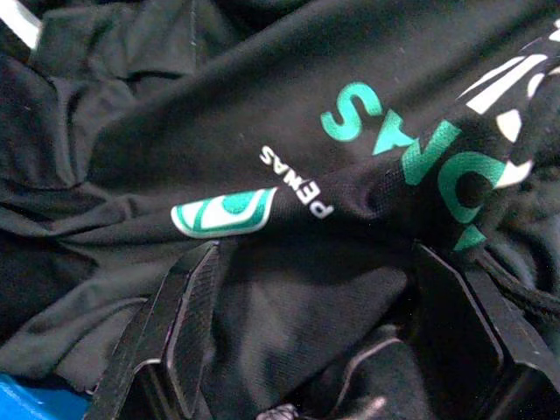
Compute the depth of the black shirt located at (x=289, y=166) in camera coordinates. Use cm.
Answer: I'd say 13.1 cm.
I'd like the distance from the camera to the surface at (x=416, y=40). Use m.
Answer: Maybe 0.112 m.
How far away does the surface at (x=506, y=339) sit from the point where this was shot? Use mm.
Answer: Close to 68 mm.
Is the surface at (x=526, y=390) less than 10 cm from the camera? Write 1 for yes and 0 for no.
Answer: 1
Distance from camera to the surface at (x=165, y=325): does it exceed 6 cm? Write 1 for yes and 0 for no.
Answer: 1
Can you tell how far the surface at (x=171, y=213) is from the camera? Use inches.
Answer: I'd estimate 5.2 in.
